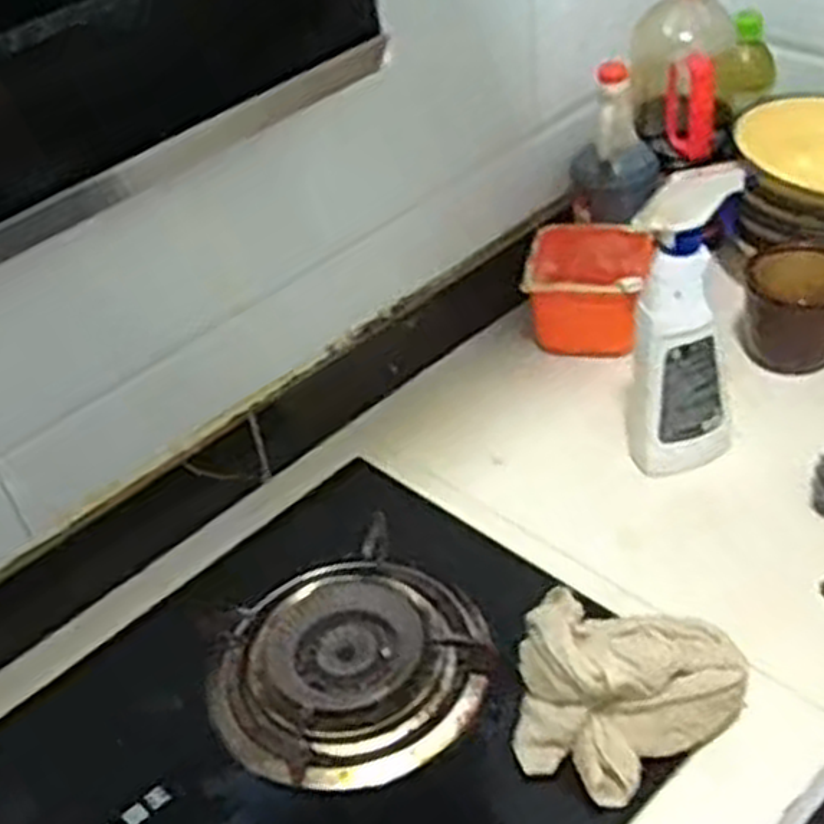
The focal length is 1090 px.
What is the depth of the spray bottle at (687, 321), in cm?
87.5
